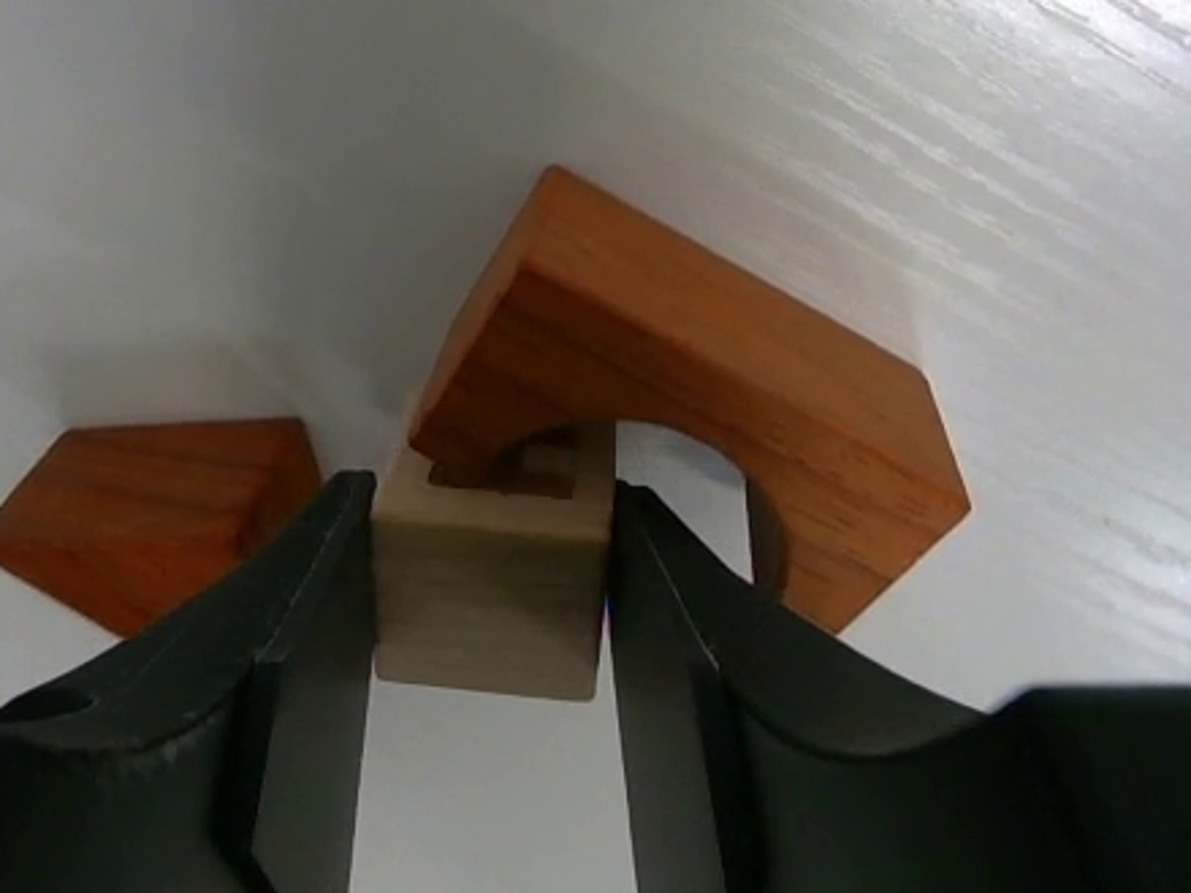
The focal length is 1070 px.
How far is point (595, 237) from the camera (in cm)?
12.6
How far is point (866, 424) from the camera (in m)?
0.123
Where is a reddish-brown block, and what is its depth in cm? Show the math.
Pixel: (126, 519)
Edges: (41, 591), (242, 421)
Apparent span = √((242 - 41)² + (591 - 421)²) = 263 px
Actual span ≈ 3.7 cm
Distance = focal length × actual span / apparent span = 1070 × 3.7 / 263 = 15.1 cm
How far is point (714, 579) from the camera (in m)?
0.103
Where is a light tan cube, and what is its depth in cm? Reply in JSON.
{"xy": [489, 574], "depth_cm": 12.9}
